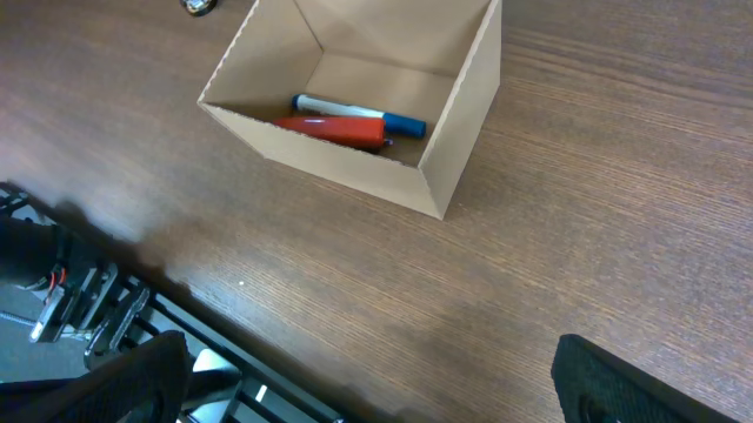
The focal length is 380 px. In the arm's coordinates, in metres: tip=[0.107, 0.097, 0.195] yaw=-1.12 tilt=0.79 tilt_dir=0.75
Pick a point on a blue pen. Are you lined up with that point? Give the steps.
Blue pen: pixel (404, 125)
Going straight down, the gripper lands at: (451, 341)
Offset right in the image ~ -0.030 m
Offset up in the image ~ 0.180 m
Image right, in the arm's axes = (cos(yaw), sin(yaw)) = (cos(-1.12), sin(-1.12)) = (0.436, -0.900)
Image up, in the arm's axes = (-sin(yaw), cos(yaw)) = (0.900, 0.436)
Move = offset right * image right + offset up * image up = -0.030 * (0.436, -0.900) + 0.180 * (0.900, 0.436) = (0.149, 0.105) m
Target = tip + move = (0.107, 0.097) + (0.149, 0.105) = (0.256, 0.202) m
Length of the move = sqrt(0.149**2 + 0.105**2) = 0.182 m
Lined up (within 0.02 m)? 0.182 >= 0.02, so no
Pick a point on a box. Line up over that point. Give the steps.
Box: pixel (395, 56)
Going straight down, the gripper lands at: (451, 341)
Offset right in the image ~ -0.038 m
Offset up in the image ~ 0.257 m
Image right, in the arm's axes = (cos(yaw), sin(yaw)) = (cos(-1.12), sin(-1.12)) = (0.436, -0.900)
Image up, in the arm's axes = (-sin(yaw), cos(yaw)) = (0.900, 0.436)
Move = offset right * image right + offset up * image up = -0.038 * (0.436, -0.900) + 0.257 * (0.900, 0.436) = (0.215, 0.146) m
Target = tip + move = (0.107, 0.097) + (0.215, 0.146) = (0.322, 0.243) m
Length of the move = sqrt(0.215**2 + 0.146**2) = 0.260 m
Lined up before moving (within 0.02 m)? 0.260 >= 0.02, so no
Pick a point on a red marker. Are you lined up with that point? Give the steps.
Red marker: pixel (357, 133)
Going straight down, the gripper lands at: (451, 341)
Offset right in the image ~ -0.067 m
Offset up in the image ~ 0.168 m
Image right, in the arm's axes = (cos(yaw), sin(yaw)) = (cos(-1.12), sin(-1.12)) = (0.436, -0.900)
Image up, in the arm's axes = (-sin(yaw), cos(yaw)) = (0.900, 0.436)
Move = offset right * image right + offset up * image up = -0.067 * (0.436, -0.900) + 0.168 * (0.900, 0.436) = (0.122, 0.134) m
Target = tip + move = (0.107, 0.097) + (0.122, 0.134) = (0.229, 0.231) m
Length of the move = sqrt(0.122**2 + 0.134**2) = 0.181 m
Lined up (within 0.02 m)? 0.181 >= 0.02, so no
